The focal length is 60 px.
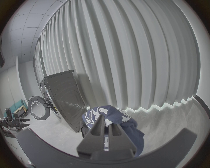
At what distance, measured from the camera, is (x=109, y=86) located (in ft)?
2.646

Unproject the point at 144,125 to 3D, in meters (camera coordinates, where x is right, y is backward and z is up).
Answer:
(0.498, -0.529, -0.535)

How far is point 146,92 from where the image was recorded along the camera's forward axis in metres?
0.672

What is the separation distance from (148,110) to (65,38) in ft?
6.357

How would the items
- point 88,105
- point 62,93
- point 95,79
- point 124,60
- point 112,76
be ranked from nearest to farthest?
point 62,93 < point 124,60 < point 112,76 < point 95,79 < point 88,105

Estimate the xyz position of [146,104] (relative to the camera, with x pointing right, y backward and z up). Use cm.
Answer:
(62.0, -70.6, -30.2)

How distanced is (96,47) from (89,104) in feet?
3.217

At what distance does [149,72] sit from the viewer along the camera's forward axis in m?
0.573

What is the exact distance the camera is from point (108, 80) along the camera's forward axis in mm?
777

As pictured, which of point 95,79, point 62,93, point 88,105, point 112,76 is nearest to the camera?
point 62,93

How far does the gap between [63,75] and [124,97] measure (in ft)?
2.898

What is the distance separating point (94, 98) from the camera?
41.03 inches

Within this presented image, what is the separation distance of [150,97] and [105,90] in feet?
2.209

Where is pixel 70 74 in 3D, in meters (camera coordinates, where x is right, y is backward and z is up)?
(-0.466, -0.696, 0.126)

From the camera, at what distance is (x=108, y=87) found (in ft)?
2.631

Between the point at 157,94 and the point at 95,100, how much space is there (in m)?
1.048

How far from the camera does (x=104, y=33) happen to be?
585mm

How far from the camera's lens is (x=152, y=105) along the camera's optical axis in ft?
2.448

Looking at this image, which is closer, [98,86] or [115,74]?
[115,74]

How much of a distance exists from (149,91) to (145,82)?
12.8 centimetres

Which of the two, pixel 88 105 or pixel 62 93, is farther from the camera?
pixel 88 105

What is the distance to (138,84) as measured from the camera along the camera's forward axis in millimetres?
680

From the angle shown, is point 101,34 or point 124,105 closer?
point 101,34
